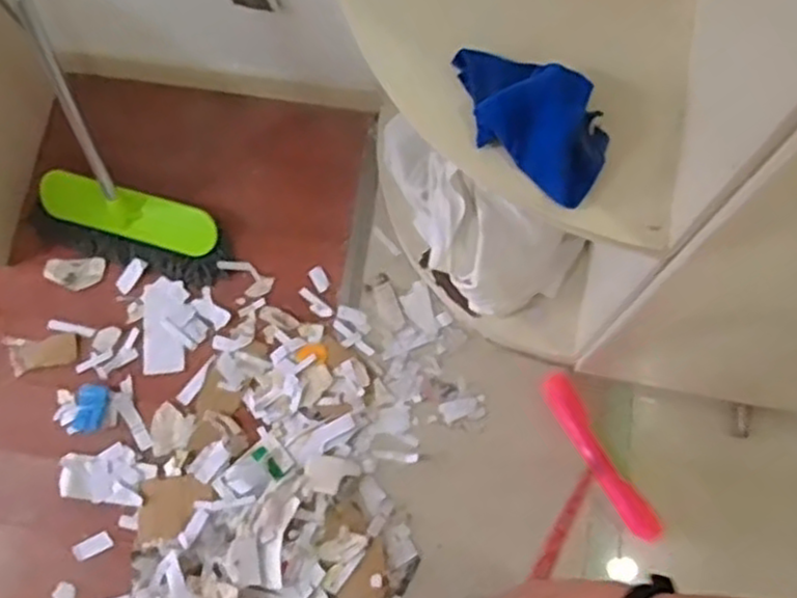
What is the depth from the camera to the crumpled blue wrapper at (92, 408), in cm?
146.0
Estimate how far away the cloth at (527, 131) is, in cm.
78.0
